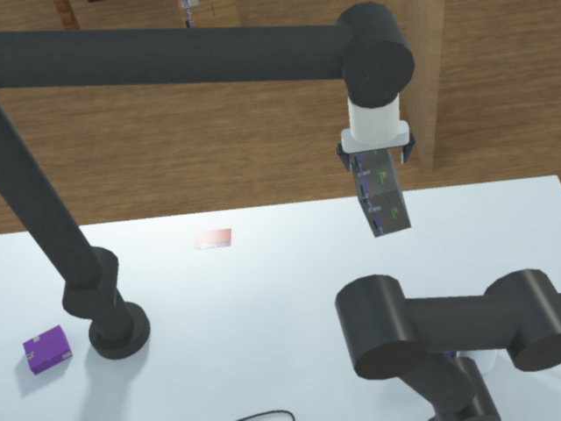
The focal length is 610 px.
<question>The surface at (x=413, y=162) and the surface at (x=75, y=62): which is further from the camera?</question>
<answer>the surface at (x=413, y=162)</answer>
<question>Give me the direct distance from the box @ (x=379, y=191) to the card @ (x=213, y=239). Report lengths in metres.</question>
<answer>0.58 meters</answer>
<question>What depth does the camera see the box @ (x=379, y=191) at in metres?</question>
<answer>0.92 meters</answer>
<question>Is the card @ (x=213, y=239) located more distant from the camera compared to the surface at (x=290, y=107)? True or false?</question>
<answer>false</answer>
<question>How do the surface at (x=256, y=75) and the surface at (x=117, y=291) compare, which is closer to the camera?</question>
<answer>the surface at (x=256, y=75)</answer>
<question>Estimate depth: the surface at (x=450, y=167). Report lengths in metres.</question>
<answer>2.40 meters</answer>
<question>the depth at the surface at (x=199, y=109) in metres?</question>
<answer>2.87 meters</answer>
